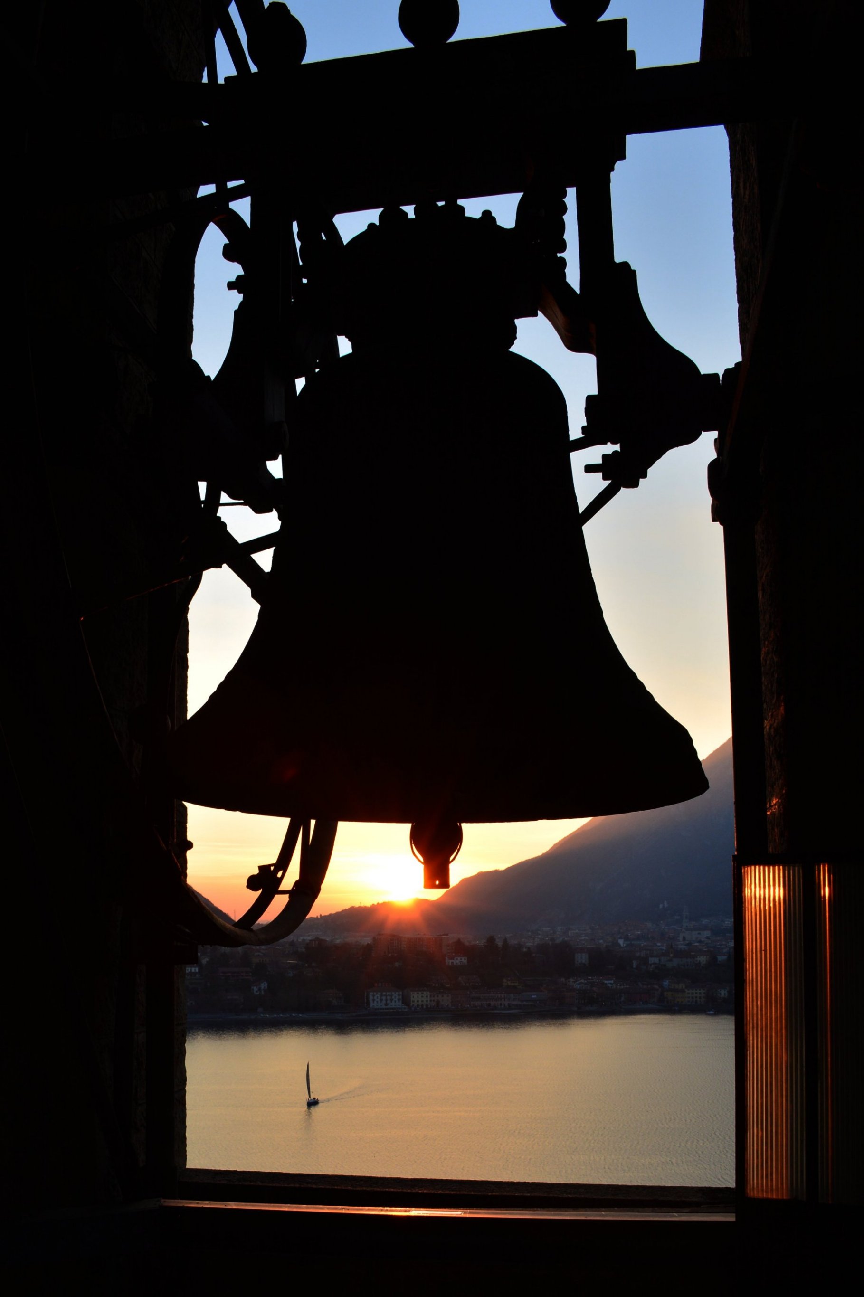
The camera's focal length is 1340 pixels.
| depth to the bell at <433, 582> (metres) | 2.99 |
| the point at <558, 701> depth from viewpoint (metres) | 2.99 |
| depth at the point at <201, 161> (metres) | 3.00 |
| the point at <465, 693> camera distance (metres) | 2.97 |
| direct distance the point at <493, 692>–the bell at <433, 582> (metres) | 0.28 |
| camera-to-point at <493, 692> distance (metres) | 2.98 |
